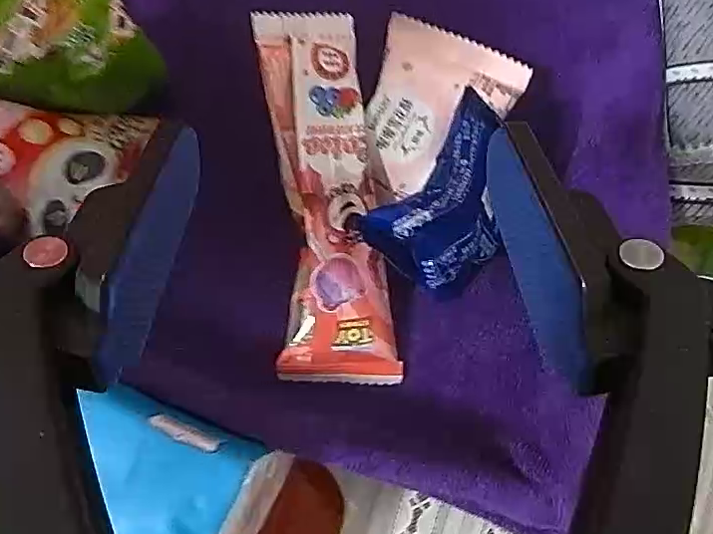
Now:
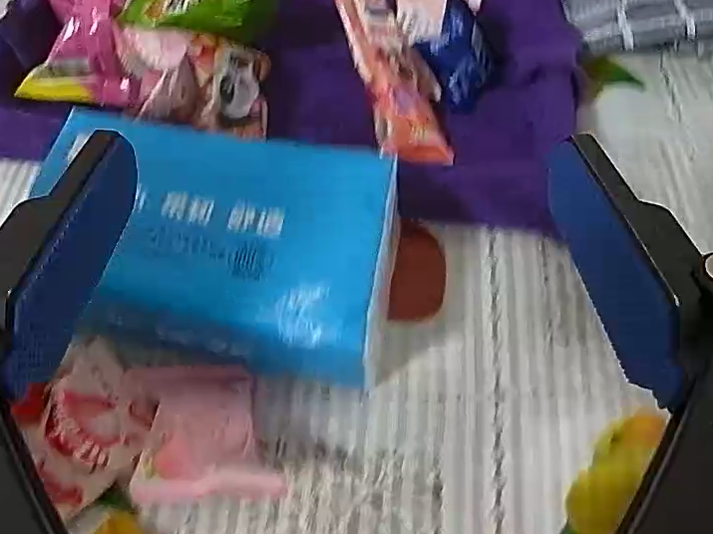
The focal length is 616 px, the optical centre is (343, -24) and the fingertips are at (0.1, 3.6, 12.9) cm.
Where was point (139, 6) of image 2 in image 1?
out of view
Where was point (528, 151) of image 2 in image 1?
[523, 394]
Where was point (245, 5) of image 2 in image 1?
[93, 80]
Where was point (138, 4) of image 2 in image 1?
out of view
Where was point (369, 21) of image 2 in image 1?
[312, 120]
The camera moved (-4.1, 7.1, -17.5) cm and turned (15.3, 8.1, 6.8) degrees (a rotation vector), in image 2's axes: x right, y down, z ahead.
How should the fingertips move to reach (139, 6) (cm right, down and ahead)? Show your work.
In image 1: out of view, so can't triangulate
Depth ≈ 33.1 cm
Right of the camera ≈ -11.5 cm
Down from the camera ≈ 1.7 cm
From the fingertips = (right, down, depth) - fingertips = (-11.5, 1.7, 33.1) - (0.1, 3.6, 12.9) = (-11.6, -1.9, 20.2) cm
Between the fingers? no
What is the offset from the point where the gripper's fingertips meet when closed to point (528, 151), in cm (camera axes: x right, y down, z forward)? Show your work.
In image 1: (523, 394)
Lens distortion: too large to triangulate
Depth ≈ 28.0 cm
Right of the camera ≈ 8.9 cm
Down from the camera ≈ 8.5 cm
From the fingertips = (right, down, depth) - fingertips = (8.9, 8.5, 28.0) - (0.1, 3.6, 12.9) = (8.8, 4.9, 15.1) cm
Between the fingers? no
